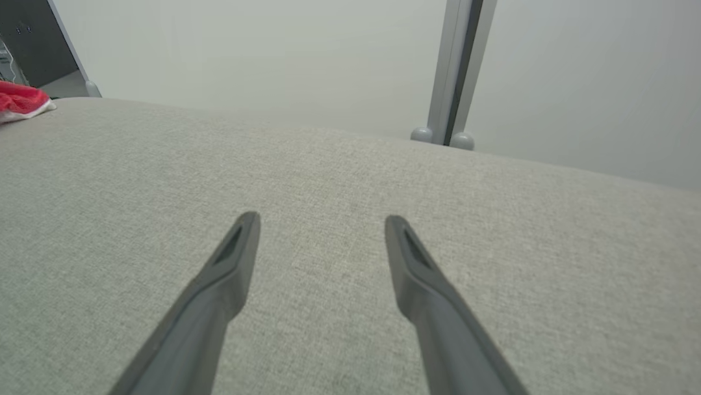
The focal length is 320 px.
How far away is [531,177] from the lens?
10.54 inches

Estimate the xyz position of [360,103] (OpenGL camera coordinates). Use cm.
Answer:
(1.8, 17.8, -60.8)

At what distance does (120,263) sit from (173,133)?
19.0cm

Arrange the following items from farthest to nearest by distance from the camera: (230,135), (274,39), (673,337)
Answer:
(274,39), (230,135), (673,337)

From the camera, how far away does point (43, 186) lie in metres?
0.24

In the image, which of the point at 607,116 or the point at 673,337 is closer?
the point at 673,337

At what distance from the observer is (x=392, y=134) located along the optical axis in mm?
620

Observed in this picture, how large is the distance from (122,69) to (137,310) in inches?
35.58

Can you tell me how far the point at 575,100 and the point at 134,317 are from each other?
587 millimetres

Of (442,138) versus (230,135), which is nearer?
(230,135)

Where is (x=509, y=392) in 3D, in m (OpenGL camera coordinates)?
(0.029, -0.035, -0.057)

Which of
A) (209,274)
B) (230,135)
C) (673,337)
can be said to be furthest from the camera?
(230,135)

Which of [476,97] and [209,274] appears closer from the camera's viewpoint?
[209,274]

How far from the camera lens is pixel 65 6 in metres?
0.74

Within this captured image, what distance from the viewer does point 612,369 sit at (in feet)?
0.45

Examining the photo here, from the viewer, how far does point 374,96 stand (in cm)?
59.0

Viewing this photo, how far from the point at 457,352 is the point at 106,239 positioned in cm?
22.1

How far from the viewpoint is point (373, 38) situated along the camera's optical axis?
53.3cm

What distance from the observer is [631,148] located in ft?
1.61

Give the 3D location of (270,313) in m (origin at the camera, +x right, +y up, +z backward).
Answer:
(-0.040, -0.058, -0.154)

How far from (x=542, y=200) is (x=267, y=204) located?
0.20 metres

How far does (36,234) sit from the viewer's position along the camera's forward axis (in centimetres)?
19.5

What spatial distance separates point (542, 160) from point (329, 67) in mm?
403
